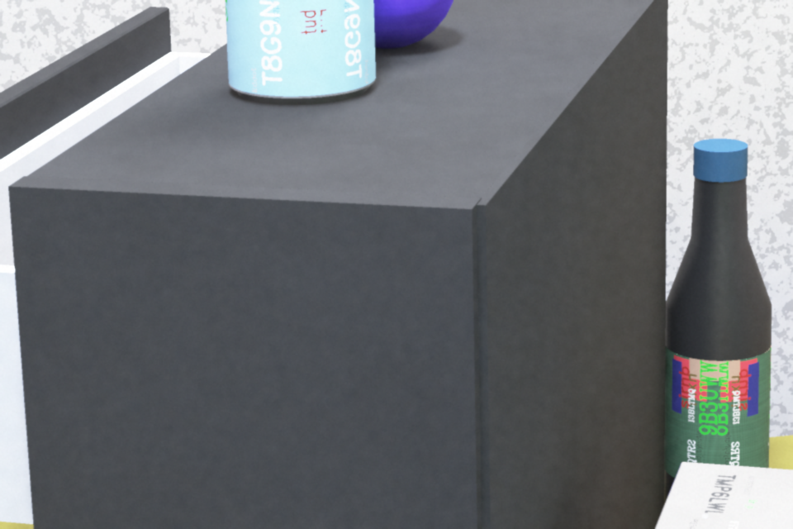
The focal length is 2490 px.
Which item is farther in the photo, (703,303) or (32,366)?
(703,303)

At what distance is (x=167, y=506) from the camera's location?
0.998m

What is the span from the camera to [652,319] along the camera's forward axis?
1.347m

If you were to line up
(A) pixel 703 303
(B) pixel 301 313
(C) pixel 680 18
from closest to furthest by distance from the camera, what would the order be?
(B) pixel 301 313
(A) pixel 703 303
(C) pixel 680 18

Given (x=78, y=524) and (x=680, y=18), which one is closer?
(x=78, y=524)

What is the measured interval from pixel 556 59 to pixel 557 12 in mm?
107

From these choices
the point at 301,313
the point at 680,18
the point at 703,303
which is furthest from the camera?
the point at 680,18

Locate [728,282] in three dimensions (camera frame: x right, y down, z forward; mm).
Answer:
(184, 10, 1377)

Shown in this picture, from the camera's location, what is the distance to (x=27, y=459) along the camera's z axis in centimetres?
103.8

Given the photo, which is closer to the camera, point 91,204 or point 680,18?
point 91,204

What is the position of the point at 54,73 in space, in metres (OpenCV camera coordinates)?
(-0.172, -0.095, 1.246)

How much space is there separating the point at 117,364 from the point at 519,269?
0.165 meters

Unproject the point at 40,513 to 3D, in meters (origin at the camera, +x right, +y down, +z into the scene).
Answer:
(-0.145, 0.102, 1.015)

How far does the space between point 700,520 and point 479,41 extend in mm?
269

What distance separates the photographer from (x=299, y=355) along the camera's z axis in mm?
963

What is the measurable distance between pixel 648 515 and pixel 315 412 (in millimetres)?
444

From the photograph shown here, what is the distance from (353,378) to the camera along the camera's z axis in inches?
37.81

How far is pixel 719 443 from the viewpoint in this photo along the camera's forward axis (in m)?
1.397

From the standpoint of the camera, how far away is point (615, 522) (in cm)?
126.6

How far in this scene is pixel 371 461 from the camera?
38.14 inches

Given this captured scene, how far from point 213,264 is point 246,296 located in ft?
0.058

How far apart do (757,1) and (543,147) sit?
74.1cm

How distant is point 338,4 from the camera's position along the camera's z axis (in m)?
1.081
